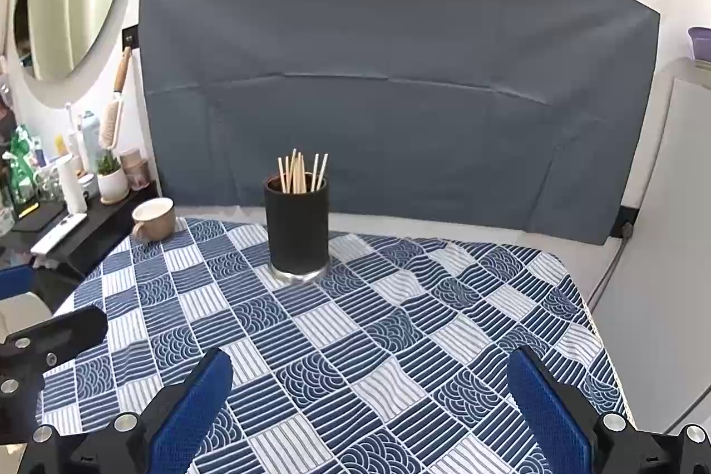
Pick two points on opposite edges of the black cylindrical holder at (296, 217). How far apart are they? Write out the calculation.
True size ≈ 10.0 cm
Edges: (267, 228), (328, 227)
Apparent size = sqrt((328 - 267)^2 + (228 - 227)^2) = 61 px
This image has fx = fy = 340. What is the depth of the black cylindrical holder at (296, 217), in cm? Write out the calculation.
Distance = focal length * true size / apparent size = 340 * 10.0 / 61 = 55.7 cm
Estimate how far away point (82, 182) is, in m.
0.663
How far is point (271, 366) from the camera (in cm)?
43.2
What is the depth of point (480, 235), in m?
0.761
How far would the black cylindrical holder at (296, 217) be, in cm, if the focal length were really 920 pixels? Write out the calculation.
Distance = focal length * true size / apparent size = 920 * 10.0 / 61 = 150.8 cm
